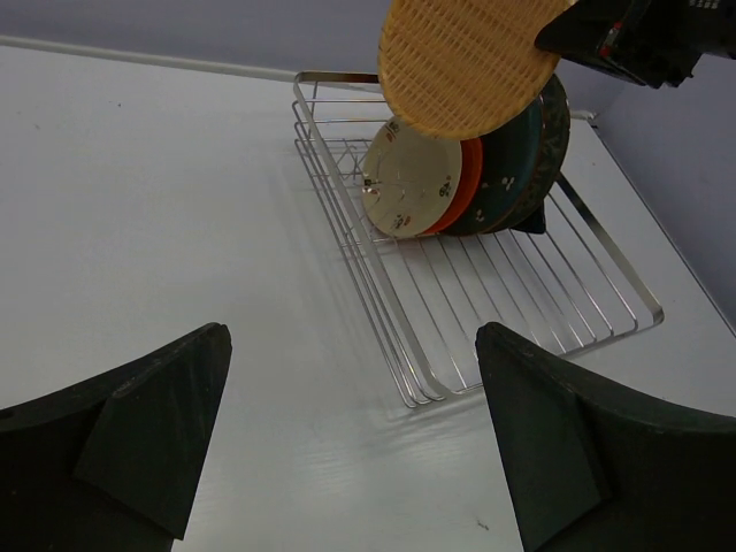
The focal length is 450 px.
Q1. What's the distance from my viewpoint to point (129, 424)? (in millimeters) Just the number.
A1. 88

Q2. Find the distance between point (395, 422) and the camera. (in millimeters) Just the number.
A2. 436

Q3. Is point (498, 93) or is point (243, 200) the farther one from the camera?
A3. point (243, 200)

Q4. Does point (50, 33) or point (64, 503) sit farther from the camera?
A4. point (50, 33)

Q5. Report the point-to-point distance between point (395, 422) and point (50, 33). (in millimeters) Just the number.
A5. 660

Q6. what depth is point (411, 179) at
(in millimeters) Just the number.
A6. 524

